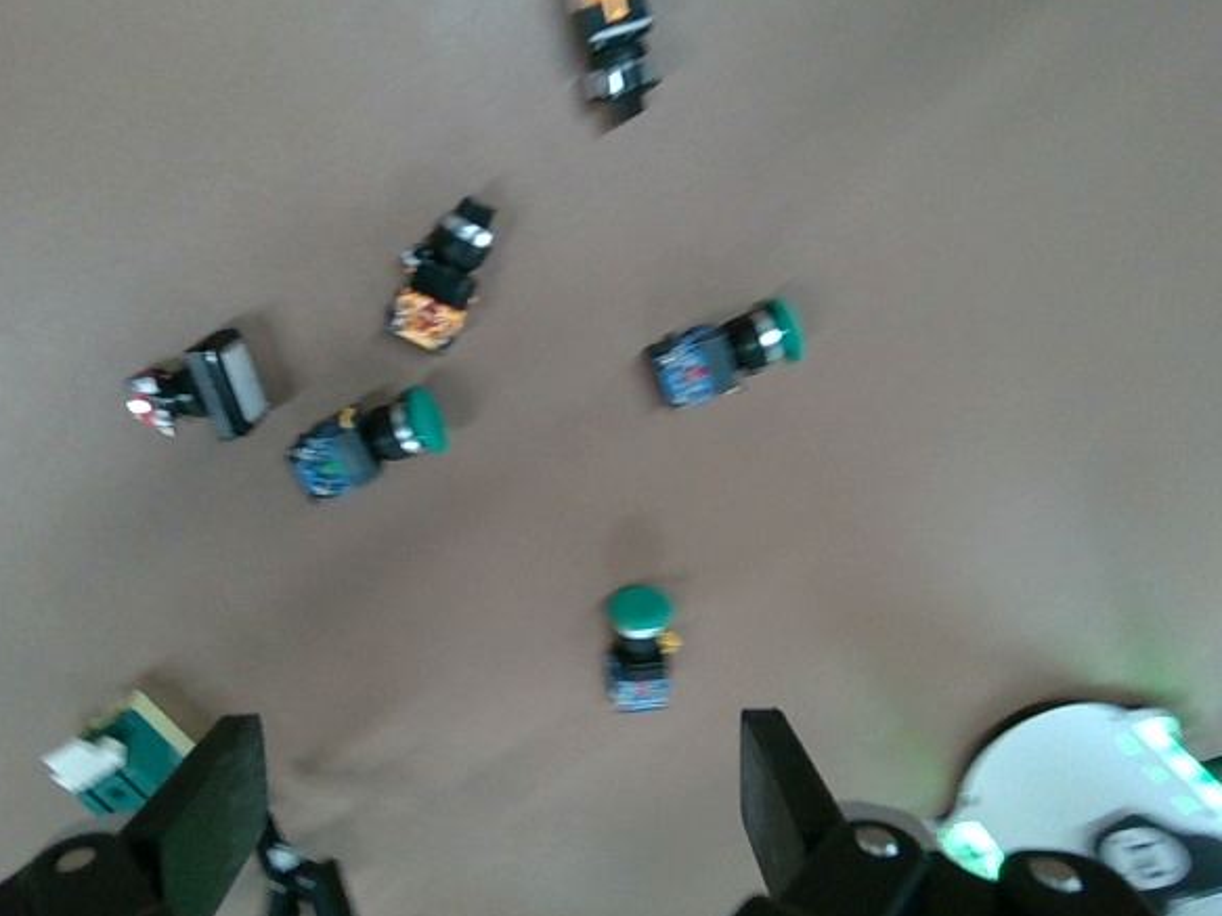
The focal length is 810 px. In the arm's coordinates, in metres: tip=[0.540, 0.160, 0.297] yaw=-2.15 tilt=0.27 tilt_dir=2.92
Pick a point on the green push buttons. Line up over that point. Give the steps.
Green push buttons: at (719, 357)
Going straight down, the gripper lands at: (475, 342)
Offset right in the image ≈ 0.129 m
Offset up in the image ≈ -0.007 m
Image right, in the arm's axes = (cos(yaw), sin(yaw)) = (cos(-2.15), sin(-2.15)) = (-0.547, -0.837)
Image up, in the arm's axes = (-sin(yaw), cos(yaw)) = (0.837, -0.547)
Move = offset right · image right + offset up · image up = 0.129 · (-0.547, -0.837) + (-0.007) · (0.837, -0.547) = (-0.076, -0.104) m
Target = tip + move = (0.540, 0.160) + (-0.076, -0.104) = (0.464, 0.056) m
Distance to move = √((-0.076)² + (-0.104)²) = 0.129 m
Lined up before the move (within 0.02 m)? 0.129 ≥ 0.02, so no
